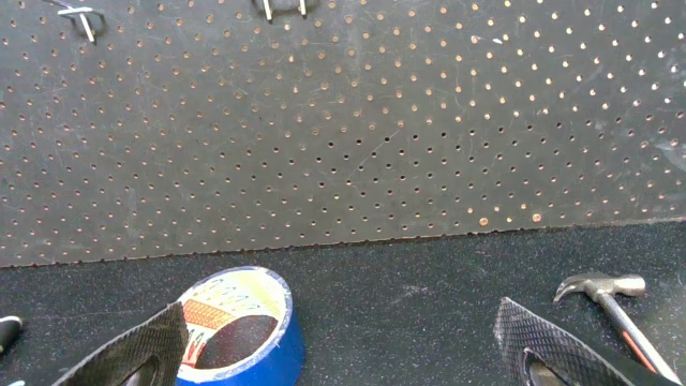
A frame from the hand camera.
[request] With image x growing to the right, if the target is the blue tape roll @ (238,328) and the gripper is at the hammer @ (606,295), is the error (target x minus gripper x) negative or positive?
(a) positive
(b) negative
[reply] (b) negative
[request] Would panning the wrist camera slightly right bring the hammer @ (606,295) nearer the image centre?
(a) yes
(b) no
[reply] (a) yes
